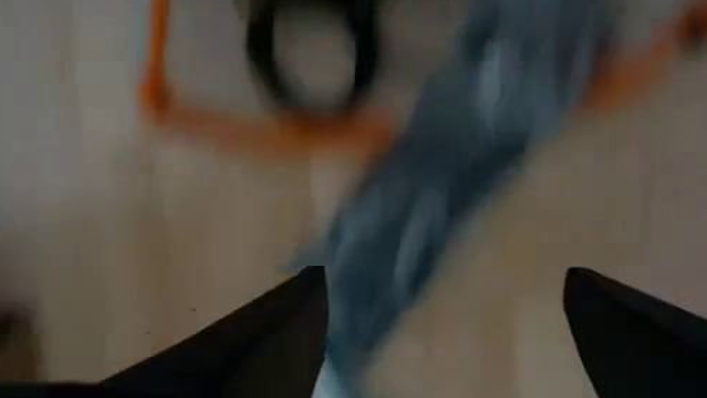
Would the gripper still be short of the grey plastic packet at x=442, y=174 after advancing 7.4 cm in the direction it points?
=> yes
